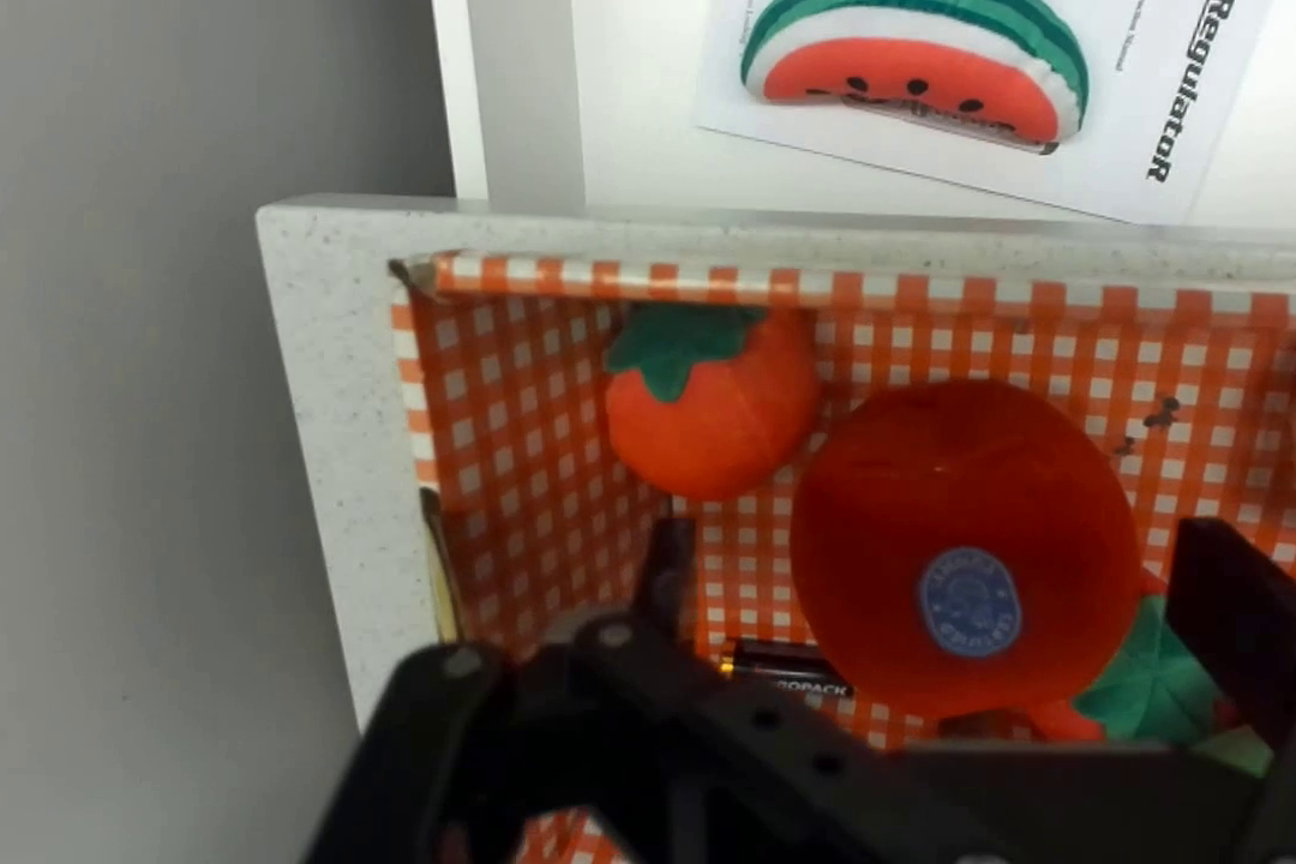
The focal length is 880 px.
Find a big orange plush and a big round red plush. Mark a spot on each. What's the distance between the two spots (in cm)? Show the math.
Big orange plush: at (711, 364), depth ≈ 20.4 cm
Big round red plush: at (955, 469), depth ≈ 19.1 cm
Offset across the image ≈ 5.9 cm
Depth offset = 20.4 − 19.1 = 1.3 cm
Distance = √(offset across the image² + depth offset²) = √(5.9² + 1.3²) = 6.0 cm
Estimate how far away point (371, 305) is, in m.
0.278
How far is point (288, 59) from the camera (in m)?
0.384
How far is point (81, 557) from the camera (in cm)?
31.0
